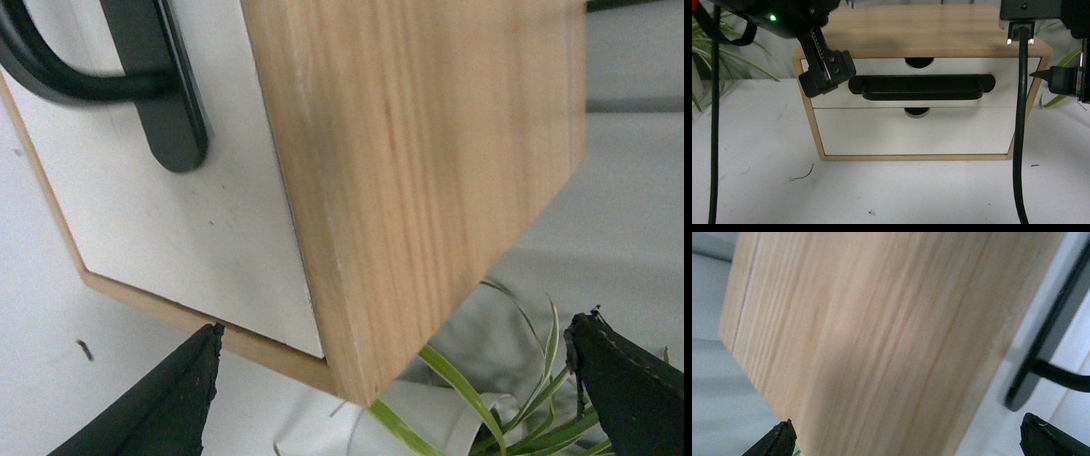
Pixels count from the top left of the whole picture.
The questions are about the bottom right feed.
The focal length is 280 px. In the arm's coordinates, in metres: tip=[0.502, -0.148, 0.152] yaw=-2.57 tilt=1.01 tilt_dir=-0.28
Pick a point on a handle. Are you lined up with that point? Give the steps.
Handle: at (1062, 318)
Spot straight below the gripper: (912, 416)
Gap right in the image ≈ 0.043 m
Gap up in the image ≈ 0.039 m
Image right, in the arm's axes = (cos(yaw), sin(yaw)) = (cos(-2.57), sin(-2.57)) = (-0.841, -0.541)
Image up, in the arm's axes = (-sin(yaw), cos(yaw)) = (0.541, -0.841)
Move = gap right · image right + gap up · image up = 0.043 · (-0.841, -0.541) + 0.039 · (0.541, -0.841) = (-0.015, -0.056) m
Target = tip + move = (0.502, -0.148) + (-0.015, -0.056) = (0.487, -0.204) m
Length of the move = √((-0.015)² + (-0.056)²) = 0.058 m
Lined up (within 0.02 m)? 0.058 ≥ 0.02, so no
